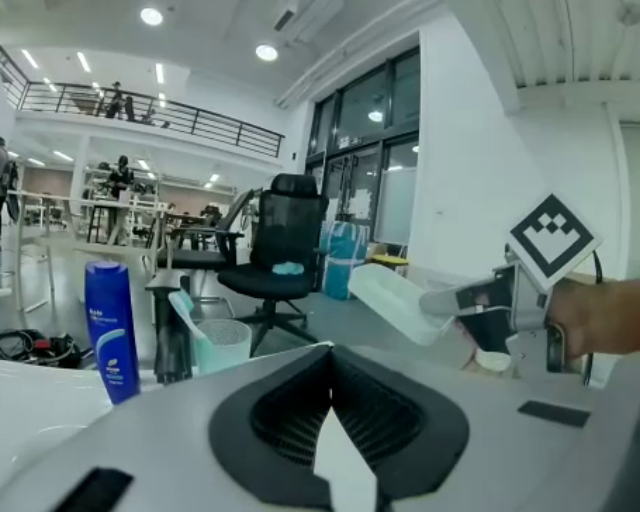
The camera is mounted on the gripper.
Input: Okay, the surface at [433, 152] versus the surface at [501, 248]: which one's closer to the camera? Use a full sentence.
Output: The surface at [433, 152] and the surface at [501, 248] differ in depth, and the closer of them is the surface at [501, 248].
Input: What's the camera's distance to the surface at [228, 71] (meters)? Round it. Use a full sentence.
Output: By my estimate, the surface at [228, 71] is 4.2 m from the camera.
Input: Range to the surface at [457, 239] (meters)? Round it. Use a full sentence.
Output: The camera sees the surface at [457, 239] at a depth of 2.1 m.
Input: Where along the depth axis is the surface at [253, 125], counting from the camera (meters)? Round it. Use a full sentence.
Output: The camera is separated from the surface at [253, 125] by 5.1 m.
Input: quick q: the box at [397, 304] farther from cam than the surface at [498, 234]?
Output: no
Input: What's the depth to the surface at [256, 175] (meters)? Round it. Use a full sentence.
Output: By my estimate, the surface at [256, 175] is 5.6 m from the camera.
